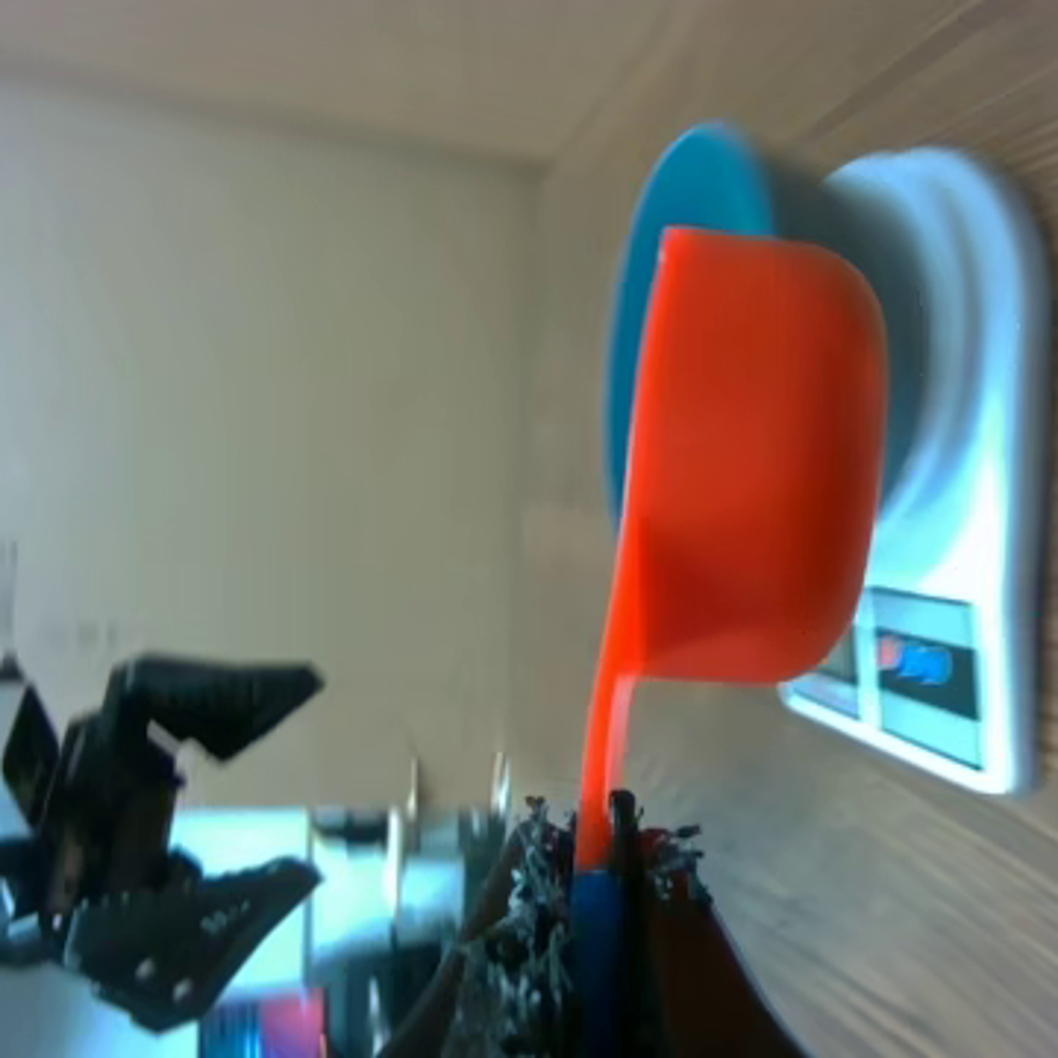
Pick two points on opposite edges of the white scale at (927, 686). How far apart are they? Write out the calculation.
Physical span: about 21.1 cm
Edges: (906, 759), (936, 151)
Apparent span = sqrt((936 - 906)^2 + (759 - 151)^2) = 609 px
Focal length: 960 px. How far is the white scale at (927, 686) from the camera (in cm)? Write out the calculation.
Depth = focal length * physical span / apparent span = 960 * 21.1 / 609 = 33.3 cm
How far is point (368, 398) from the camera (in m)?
1.066
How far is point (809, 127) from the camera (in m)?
0.471
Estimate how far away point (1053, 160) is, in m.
0.305
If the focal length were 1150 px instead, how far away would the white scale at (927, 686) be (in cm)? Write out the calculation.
Depth = focal length * physical span / apparent span = 1150 * 21.1 / 609 = 39.8 cm
